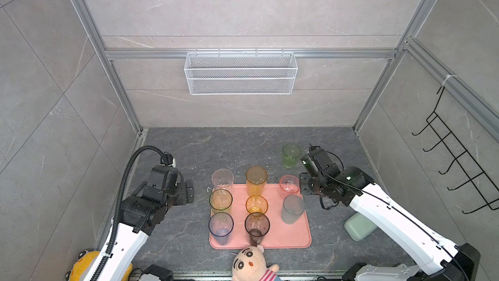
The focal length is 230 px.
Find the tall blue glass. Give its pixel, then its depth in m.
(221, 228), 0.857 m
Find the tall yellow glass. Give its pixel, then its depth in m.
(255, 182), 0.854 m
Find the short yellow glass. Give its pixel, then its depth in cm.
(255, 203), 91.0 cm
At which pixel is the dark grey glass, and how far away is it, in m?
(256, 229), 0.866 m
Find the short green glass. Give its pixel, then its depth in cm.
(289, 158), 101.5 cm
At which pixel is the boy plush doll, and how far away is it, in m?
(250, 261), 0.728 m
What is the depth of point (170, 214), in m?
0.927
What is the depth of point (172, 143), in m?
1.173
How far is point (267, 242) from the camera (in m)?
0.851
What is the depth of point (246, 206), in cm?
84.5
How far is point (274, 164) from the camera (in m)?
1.089
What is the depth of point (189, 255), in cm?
82.7
